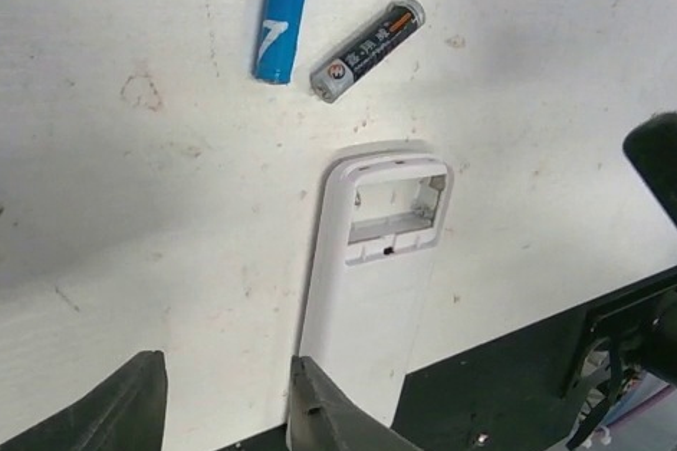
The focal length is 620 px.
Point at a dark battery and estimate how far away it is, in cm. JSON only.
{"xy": [370, 49], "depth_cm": 19.1}
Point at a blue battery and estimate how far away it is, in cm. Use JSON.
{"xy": [283, 7], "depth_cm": 16.9}
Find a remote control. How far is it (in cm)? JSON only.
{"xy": [374, 286], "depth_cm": 23.4}
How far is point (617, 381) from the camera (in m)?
0.468
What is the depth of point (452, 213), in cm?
26.8
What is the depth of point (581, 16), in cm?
25.4
